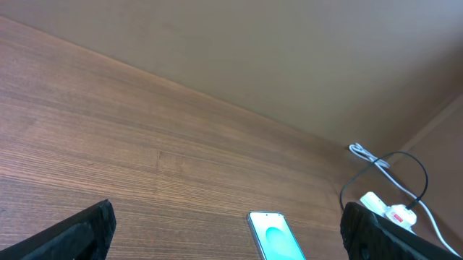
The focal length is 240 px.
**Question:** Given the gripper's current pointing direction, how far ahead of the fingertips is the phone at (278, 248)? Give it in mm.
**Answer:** The remaining forward travel before the fingers are even with the phone at (278, 248) is 147 mm.

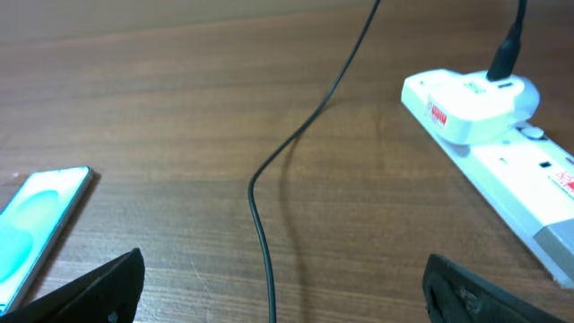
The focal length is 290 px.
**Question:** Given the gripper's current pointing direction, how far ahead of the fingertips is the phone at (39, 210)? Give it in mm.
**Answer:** The remaining forward travel before the fingers are even with the phone at (39, 210) is 139 mm.

